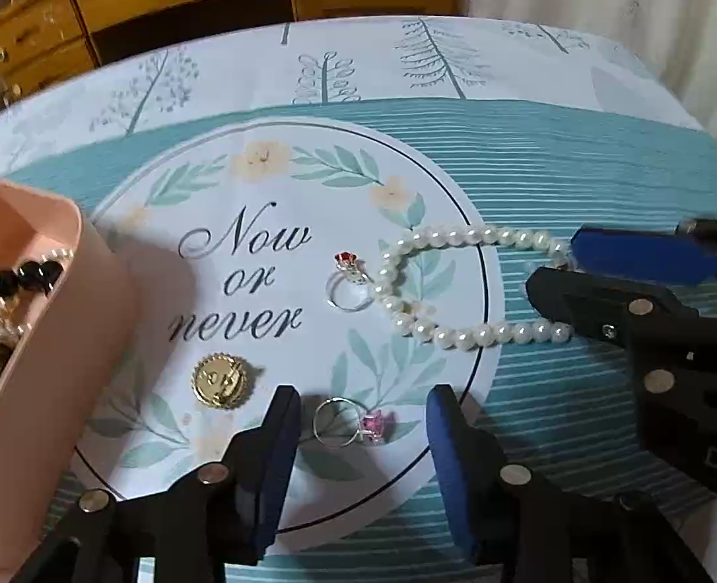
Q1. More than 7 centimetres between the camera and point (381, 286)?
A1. yes

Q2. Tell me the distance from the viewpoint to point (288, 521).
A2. about 10.9 centimetres

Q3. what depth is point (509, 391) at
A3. about 12.8 centimetres

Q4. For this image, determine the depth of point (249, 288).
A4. about 15.2 centimetres

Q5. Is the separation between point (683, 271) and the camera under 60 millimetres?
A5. no

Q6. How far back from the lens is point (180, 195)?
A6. about 18.1 centimetres

